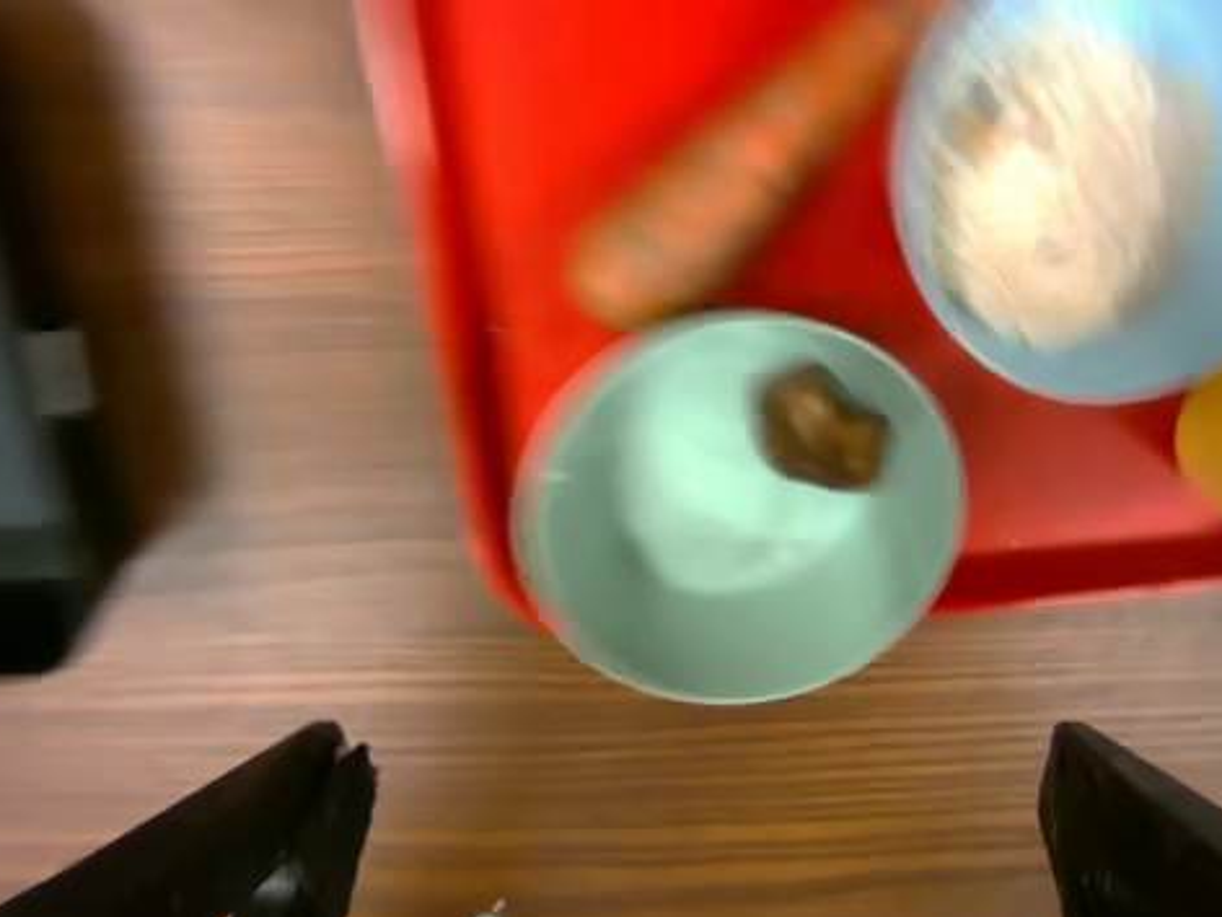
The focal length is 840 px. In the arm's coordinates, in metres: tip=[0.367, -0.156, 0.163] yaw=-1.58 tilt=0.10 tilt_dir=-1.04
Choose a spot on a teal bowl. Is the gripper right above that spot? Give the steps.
Teal bowl: pixel (705, 529)
Spot straight below the gripper: (654, 370)
Gap right in the picture ≈ 0.017 m
Gap up in the picture ≈ -0.057 m
Picture right, in the arm's axes = (cos(yaw), sin(yaw)) = (cos(-1.58), sin(-1.58)) = (-0.009, -1.000)
Picture up, in the arm's axes = (-sin(yaw), cos(yaw)) = (1.000, -0.009)
Move = gap right × picture right + gap up × picture up = 0.017 × (-0.009, -1.000) + (-0.057) × (1.000, -0.009) = (-0.057, -0.016) m
Target = tip + move = (0.367, -0.156) + (-0.057, -0.016) = (0.310, -0.172) m
Length of the move = √((-0.057)² + (-0.016)²) = 0.059 m
Lined up (within 0.02 m)? 0.059 ≥ 0.02, so no
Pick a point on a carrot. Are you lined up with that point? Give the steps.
Carrot: pixel (731, 169)
Spot straight below the gripper: (654, 370)
Gap right in the picture ≈ 0.018 m
Gap up in the picture ≈ 0.055 m
Picture right, in the arm's axes = (cos(yaw), sin(yaw)) = (cos(-1.58), sin(-1.58)) = (-0.009, -1.000)
Picture up, in the arm's axes = (-sin(yaw), cos(yaw)) = (1.000, -0.009)
Move = gap right × picture right + gap up × picture up = 0.018 × (-0.009, -1.000) + 0.055 × (1.000, -0.009) = (0.055, -0.018) m
Target = tip + move = (0.367, -0.156) + (0.055, -0.018) = (0.422, -0.174) m
Length of the move = √(0.055² + (-0.018)²) = 0.058 m
Lined up (within 0.02 m)? 0.058 ≥ 0.02, so no
